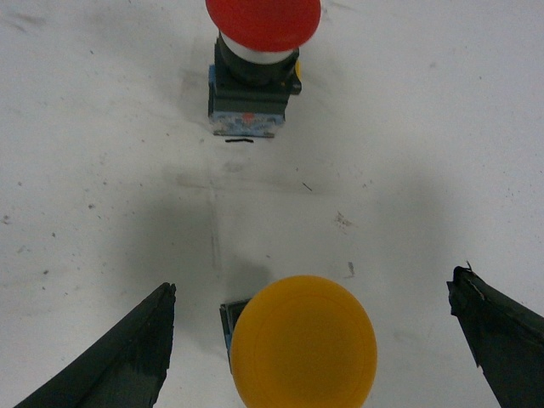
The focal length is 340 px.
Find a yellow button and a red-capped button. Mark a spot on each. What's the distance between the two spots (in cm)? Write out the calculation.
Yellow button: pixel (303, 342), depth ≈ 8.6 cm
Red-capped button: pixel (258, 60), depth ≈ 12.6 cm
Offset in the image plane ≈ 9.0 cm
Depth offset = 12.6 − 8.6 = 4.0 cm
Distance = √(offset in the image plane² + depth offset²) = √(9.0² + 4.0²) = 9.8 cm
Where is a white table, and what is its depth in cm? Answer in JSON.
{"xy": [425, 127], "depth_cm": 20.6}
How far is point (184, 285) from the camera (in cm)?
15.9
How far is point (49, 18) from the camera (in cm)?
18.0
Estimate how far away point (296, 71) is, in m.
0.149
